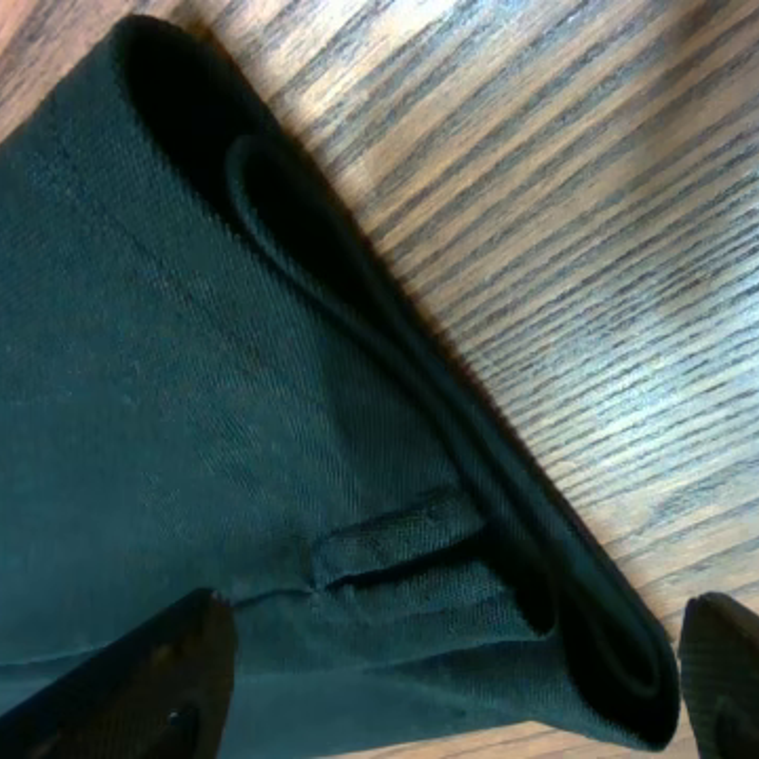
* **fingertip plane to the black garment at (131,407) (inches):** 1.9
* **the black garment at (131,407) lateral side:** left
